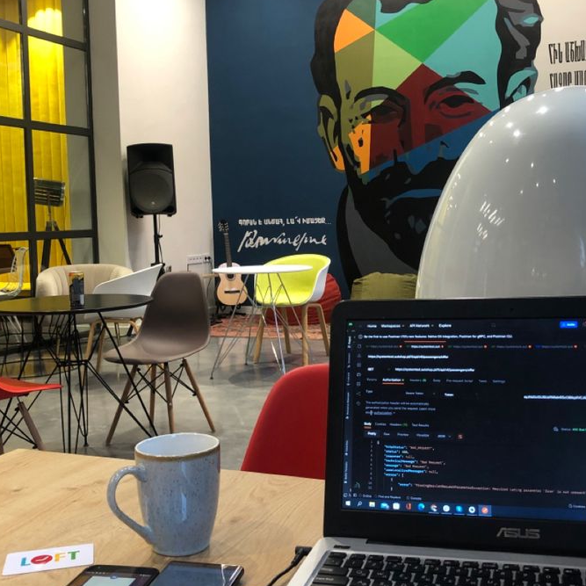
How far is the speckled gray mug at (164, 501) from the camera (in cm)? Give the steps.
Endpoints: (165, 434), (166, 557)
Real size ≈ 12.9 cm
Size in the image = √((166 - 165)² + (557 - 434)²) = 123 px
Focal length ≈ 760 px
Depth = focal length · real size / size in the image = 760 · 12.9 / 123 = 79.7 cm
